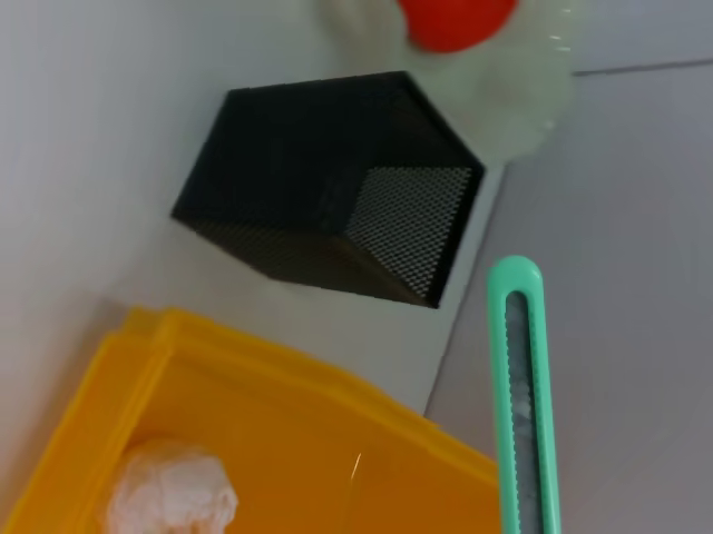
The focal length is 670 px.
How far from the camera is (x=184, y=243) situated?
0.318 meters

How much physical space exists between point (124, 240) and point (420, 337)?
230 millimetres

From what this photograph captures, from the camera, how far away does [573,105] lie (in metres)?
0.509

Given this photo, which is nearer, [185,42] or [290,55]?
[185,42]

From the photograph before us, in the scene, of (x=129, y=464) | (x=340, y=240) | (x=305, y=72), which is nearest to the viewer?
(x=340, y=240)

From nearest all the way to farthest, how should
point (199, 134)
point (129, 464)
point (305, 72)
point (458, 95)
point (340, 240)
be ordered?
point (340, 240) → point (129, 464) → point (199, 134) → point (305, 72) → point (458, 95)

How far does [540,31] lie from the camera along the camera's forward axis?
46.7cm

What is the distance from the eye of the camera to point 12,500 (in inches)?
10.66

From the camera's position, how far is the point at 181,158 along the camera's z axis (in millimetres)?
313

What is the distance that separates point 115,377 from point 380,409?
0.098 meters

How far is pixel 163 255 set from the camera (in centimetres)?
31.0

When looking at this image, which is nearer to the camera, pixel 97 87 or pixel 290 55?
pixel 97 87

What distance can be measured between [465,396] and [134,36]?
1.005 ft

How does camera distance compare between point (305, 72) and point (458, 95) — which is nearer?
point (305, 72)

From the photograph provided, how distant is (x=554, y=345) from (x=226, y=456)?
21.9 centimetres

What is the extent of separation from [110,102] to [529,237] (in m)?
0.301

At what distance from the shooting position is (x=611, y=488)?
0.381m

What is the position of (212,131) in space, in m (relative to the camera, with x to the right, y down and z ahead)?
(-0.072, -0.065, 0.320)

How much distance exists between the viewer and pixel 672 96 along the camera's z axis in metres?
0.463

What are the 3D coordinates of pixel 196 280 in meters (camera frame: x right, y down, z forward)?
(-0.080, 0.006, 0.324)

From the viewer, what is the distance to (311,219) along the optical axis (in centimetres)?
24.9

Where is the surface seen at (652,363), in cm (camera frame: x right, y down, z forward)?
(16.7, 5.5, 39.6)

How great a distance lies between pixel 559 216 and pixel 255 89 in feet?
0.822
